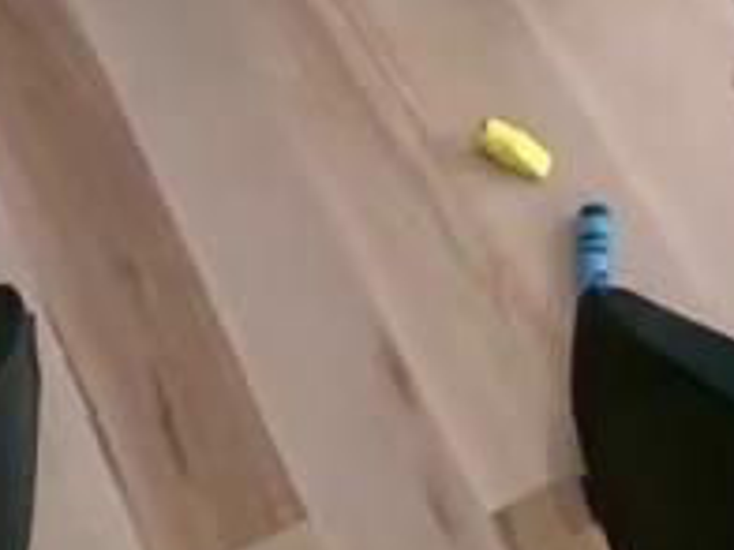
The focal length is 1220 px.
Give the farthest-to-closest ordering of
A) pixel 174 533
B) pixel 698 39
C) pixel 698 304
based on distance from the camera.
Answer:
1. pixel 698 39
2. pixel 698 304
3. pixel 174 533

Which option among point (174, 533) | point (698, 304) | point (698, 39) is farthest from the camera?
point (698, 39)

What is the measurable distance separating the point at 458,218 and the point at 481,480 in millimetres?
77

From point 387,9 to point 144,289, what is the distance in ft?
0.406

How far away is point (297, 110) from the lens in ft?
1.224

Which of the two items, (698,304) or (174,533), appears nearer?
(174,533)

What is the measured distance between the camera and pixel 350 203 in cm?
36.5

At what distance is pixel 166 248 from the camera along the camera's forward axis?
1.147 feet

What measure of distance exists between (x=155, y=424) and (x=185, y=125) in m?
0.092

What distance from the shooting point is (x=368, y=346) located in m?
0.351

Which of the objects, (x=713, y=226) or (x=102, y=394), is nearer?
(x=102, y=394)

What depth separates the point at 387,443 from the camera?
0.343 metres

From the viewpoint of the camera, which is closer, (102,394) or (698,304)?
(102,394)

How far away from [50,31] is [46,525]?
15.0 cm

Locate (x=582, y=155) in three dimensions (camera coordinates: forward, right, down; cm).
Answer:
(38.6, 6.5, -3.8)

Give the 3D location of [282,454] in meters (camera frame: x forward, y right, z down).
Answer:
(0.336, -0.024, 0.048)

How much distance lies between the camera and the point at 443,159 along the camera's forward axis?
1.236 ft

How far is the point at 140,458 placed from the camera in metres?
0.328

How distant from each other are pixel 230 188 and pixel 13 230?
6.5 cm

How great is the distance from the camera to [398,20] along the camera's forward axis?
0.391 meters

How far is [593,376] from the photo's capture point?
0.106 meters

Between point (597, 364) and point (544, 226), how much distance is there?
27.2 centimetres

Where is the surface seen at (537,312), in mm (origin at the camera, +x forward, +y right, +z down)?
(365, 48, 10)
